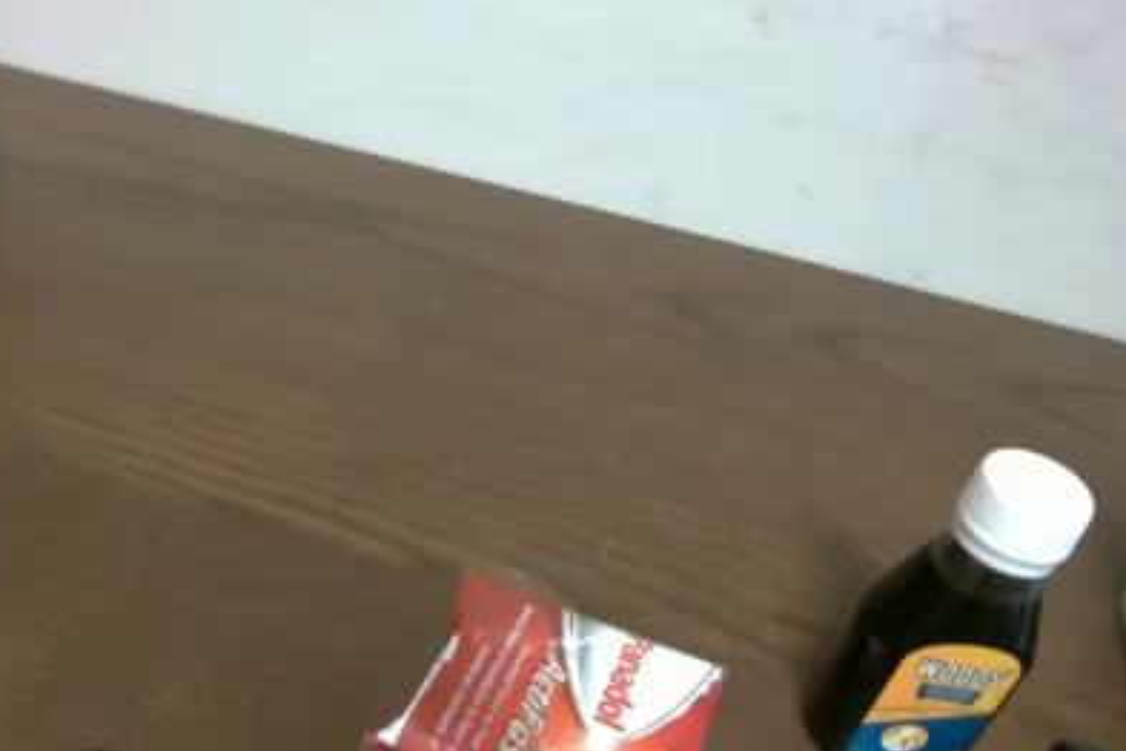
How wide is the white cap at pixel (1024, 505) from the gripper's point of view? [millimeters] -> About 30 mm, judging by the image.
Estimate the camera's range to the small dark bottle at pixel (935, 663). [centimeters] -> The camera is 26.2 cm from the small dark bottle at pixel (935, 663).
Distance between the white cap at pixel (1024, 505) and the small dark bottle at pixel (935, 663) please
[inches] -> It comes to 2.2 in.
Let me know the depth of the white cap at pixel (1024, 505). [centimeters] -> Somewhere near 23.3 cm.
